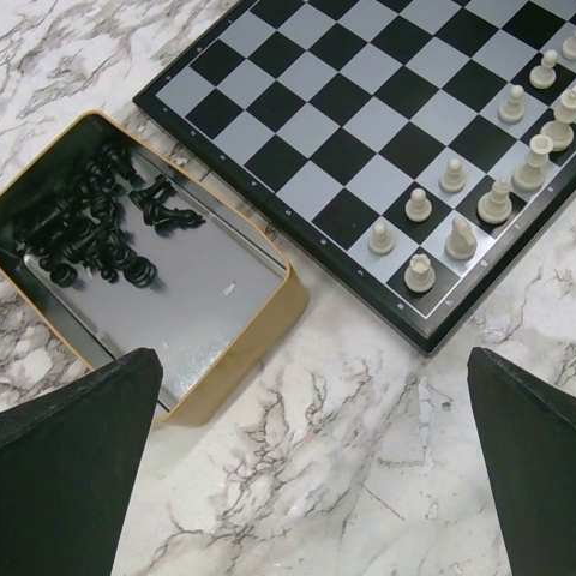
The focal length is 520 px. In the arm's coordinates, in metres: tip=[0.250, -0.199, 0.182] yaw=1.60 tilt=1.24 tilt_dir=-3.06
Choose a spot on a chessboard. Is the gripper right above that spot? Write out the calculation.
Chessboard: at (327, 99)
Going straight down, the gripper lands at: (363, 426)
Gap right in the picture ≈ -0.018 m
Gap up in the picture ≈ 0.216 m
Picture right, in the arm's axes = (cos(yaw), sin(yaw)) = (cos(1.60), sin(1.60)) = (-0.029, 1.000)
Picture up, in the arm's axes = (-sin(yaw), cos(yaw)) = (-1.000, -0.029)
Move = gap right × picture right + gap up × picture up = -0.018 × (-0.029, 1.000) + 0.216 × (-1.000, -0.029) = (-0.215, -0.024) m
Target = tip + move = (0.250, -0.199) + (-0.215, -0.024) = (0.035, -0.223) m
Distance to move = √((-0.215)² + (-0.024)²) = 0.216 m
Lined up (within 0.02 m)? 0.216 ≥ 0.02, so no
